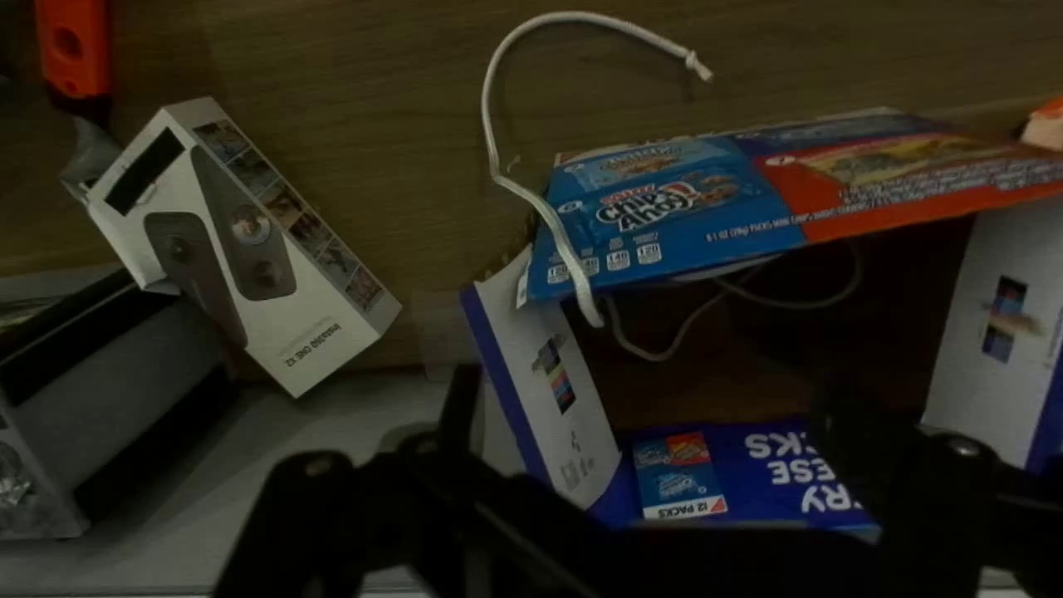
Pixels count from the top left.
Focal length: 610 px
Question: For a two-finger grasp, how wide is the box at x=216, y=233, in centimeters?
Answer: 12.2 cm

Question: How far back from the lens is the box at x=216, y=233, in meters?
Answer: 0.475 m

